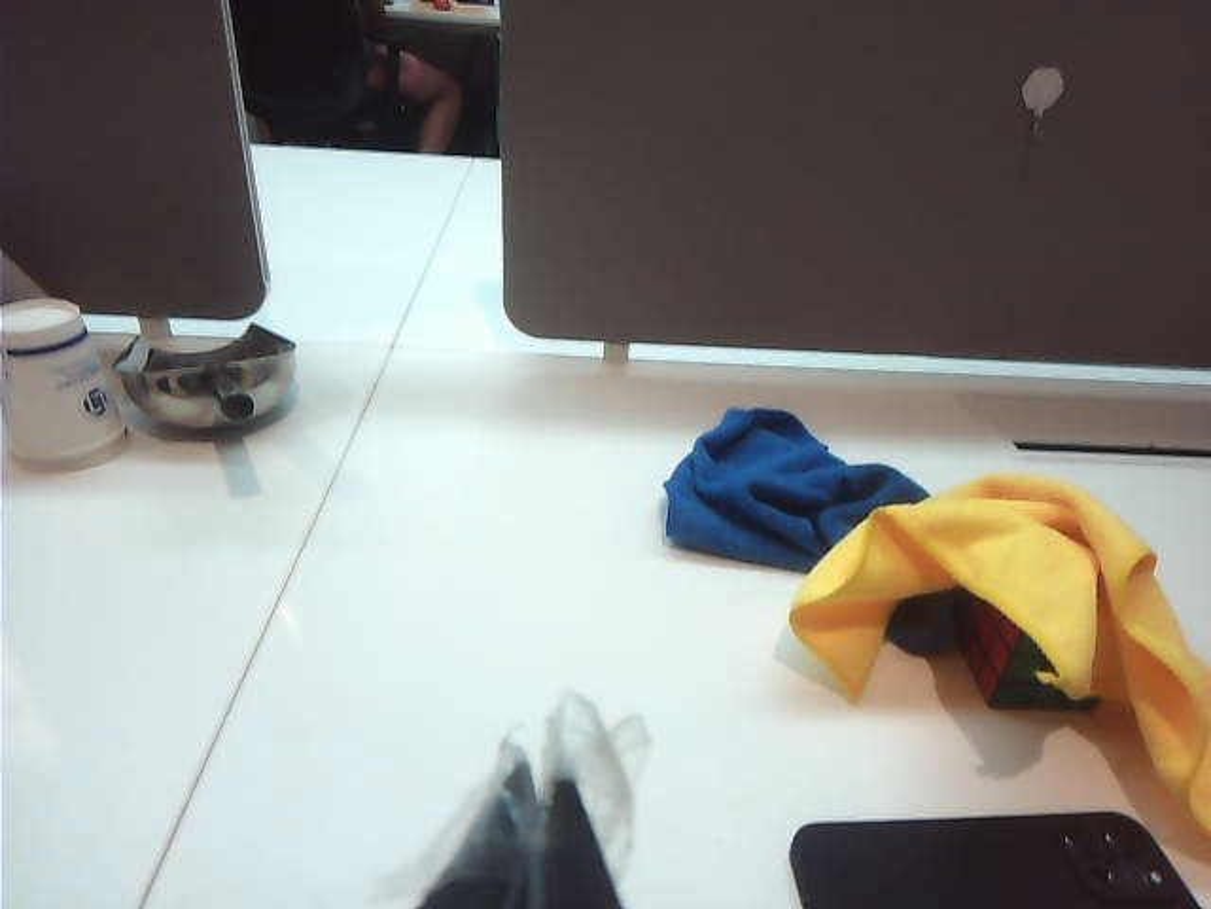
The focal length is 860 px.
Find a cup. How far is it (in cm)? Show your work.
Position in the image: (52, 383)
Opposite edges: (54, 299), (71, 467)
Size in pixels = sqrt((71 - 54)^2 + (467 - 299)^2) = 169 px
Real size ≈ 11.1 cm
Depth = focal length * real size / size in pixels = 860 * 11.1 / 169 = 56.5 cm
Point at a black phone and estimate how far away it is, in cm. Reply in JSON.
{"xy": [984, 864], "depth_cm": 36.1}
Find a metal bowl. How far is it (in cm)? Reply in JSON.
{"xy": [203, 375], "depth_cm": 59.4}
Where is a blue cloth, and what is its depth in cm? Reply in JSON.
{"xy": [765, 487], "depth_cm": 54.4}
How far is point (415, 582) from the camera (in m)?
0.504
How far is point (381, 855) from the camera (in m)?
0.357
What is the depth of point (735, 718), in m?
0.432
